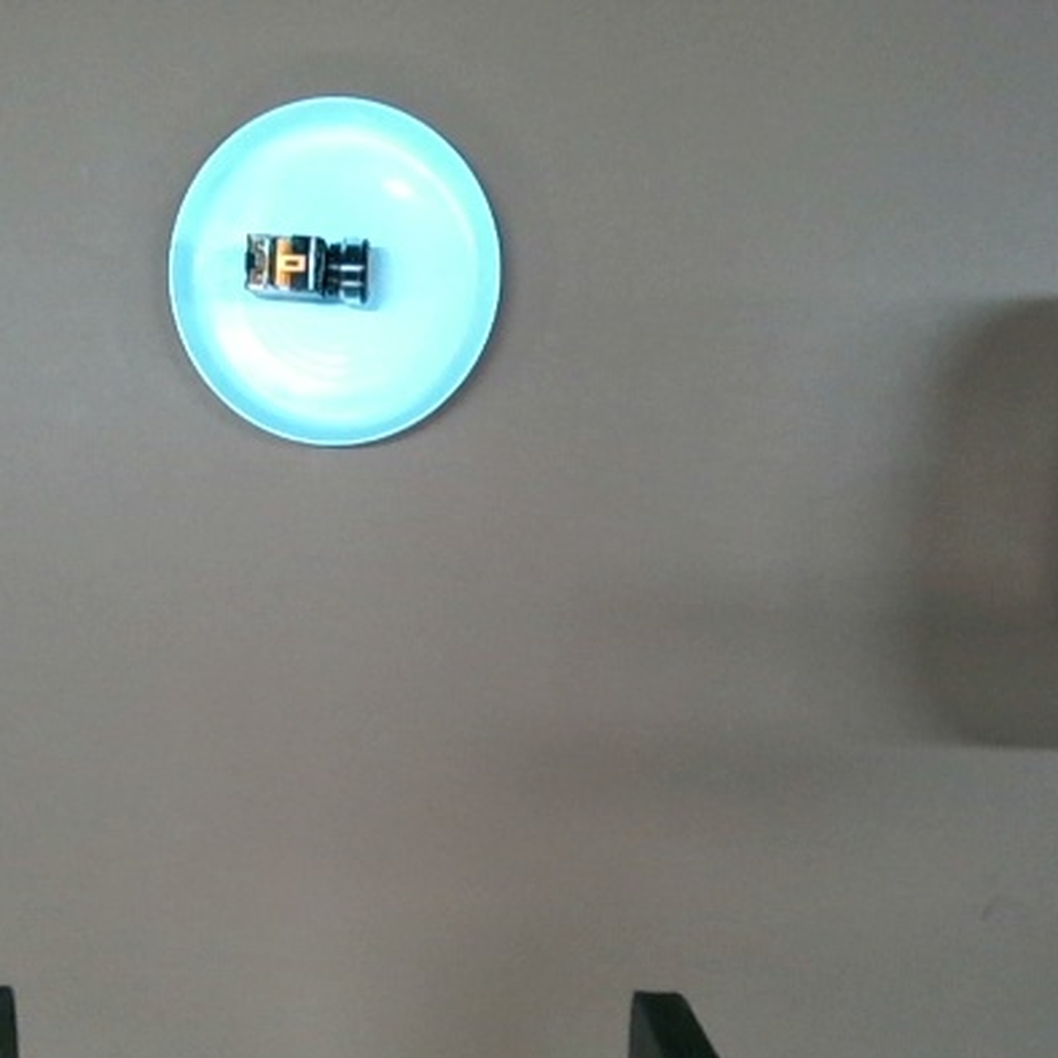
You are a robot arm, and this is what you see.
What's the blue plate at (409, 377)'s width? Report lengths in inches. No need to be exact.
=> 7 inches
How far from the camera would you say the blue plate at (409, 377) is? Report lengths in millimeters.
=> 593 millimeters
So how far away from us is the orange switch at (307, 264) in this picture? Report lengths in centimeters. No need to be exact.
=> 56 centimeters
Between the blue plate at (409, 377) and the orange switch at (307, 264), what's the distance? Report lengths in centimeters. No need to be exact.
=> 8 centimeters
